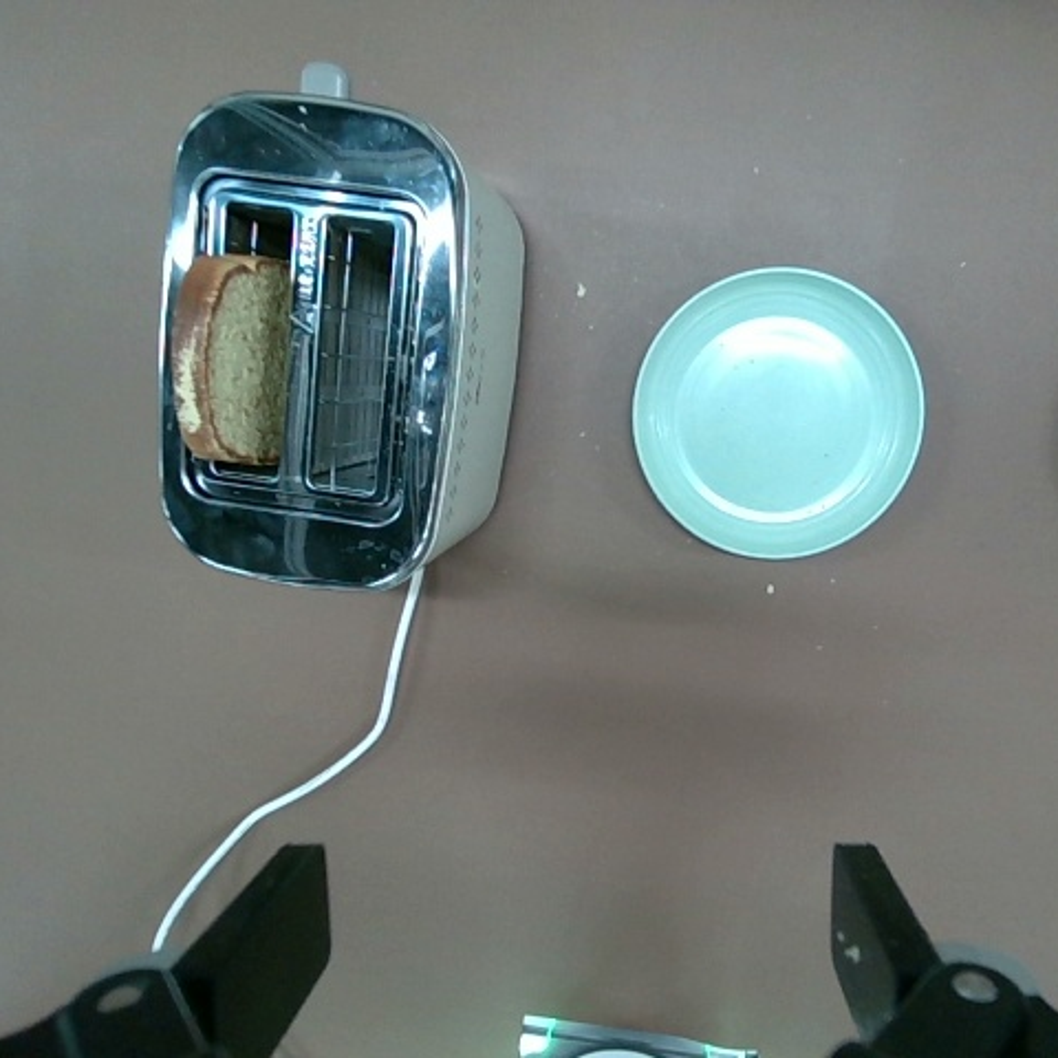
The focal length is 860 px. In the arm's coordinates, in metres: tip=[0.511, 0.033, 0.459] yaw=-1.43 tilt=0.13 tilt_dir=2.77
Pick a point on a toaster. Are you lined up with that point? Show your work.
Toaster: pixel (397, 243)
Where the gripper would land: (663, 497)
Gap right in the image ~ -0.124 m
Gap up in the image ~ 0.155 m
Image right, in the arm's axes = (cos(yaw), sin(yaw)) = (cos(-1.43), sin(-1.43)) = (0.140, -0.990)
Image up, in the arm's axes = (-sin(yaw), cos(yaw)) = (0.990, 0.140)
Move = gap right * image right + gap up * image up = -0.124 * (0.140, -0.990) + 0.155 * (0.990, 0.140) = (0.136, 0.144) m
New position = tip + move = (0.511, 0.033) + (0.136, 0.144) = (0.647, 0.177) m
Length of the move = sqrt(0.136**2 + 0.144**2) = 0.198 m
Lined up (within 0.02 m)? 0.198 >= 0.02, so no
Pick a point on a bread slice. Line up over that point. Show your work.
Bread slice: pixel (230, 329)
Where the gripper would land: (663, 497)
Gap right in the image ~ -0.202 m
Gap up in the image ~ 0.114 m
Image right, in the arm's axes = (cos(yaw), sin(yaw)) = (cos(-1.43), sin(-1.43)) = (0.140, -0.990)
Image up, in the arm's axes = (-sin(yaw), cos(yaw)) = (0.990, 0.140)
Move = gap right * image right + gap up * image up = -0.202 * (0.140, -0.990) + 0.114 * (0.990, 0.140) = (0.085, 0.216) m
New position = tip + move = (0.511, 0.033) + (0.085, 0.216) = (0.596, 0.249) m
Length of the move = sqrt(0.085**2 + 0.216**2) = 0.232 m
Already lined up (within 0.02 m)? 0.232 >= 0.02, so no
